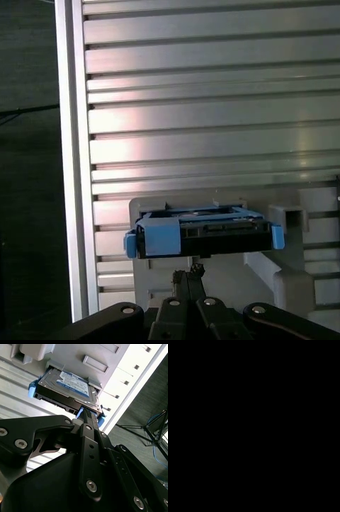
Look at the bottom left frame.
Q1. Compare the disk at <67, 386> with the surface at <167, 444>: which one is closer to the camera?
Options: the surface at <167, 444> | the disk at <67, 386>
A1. the disk at <67, 386>

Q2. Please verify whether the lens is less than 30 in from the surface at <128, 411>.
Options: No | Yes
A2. No

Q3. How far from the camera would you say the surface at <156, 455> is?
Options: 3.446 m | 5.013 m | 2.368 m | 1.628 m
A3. 1.628 m

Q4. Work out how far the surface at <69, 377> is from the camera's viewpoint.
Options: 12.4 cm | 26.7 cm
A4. 26.7 cm

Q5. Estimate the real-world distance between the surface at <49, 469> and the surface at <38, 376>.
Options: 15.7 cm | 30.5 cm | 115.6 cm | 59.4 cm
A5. 30.5 cm

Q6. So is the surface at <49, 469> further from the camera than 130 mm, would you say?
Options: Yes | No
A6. No

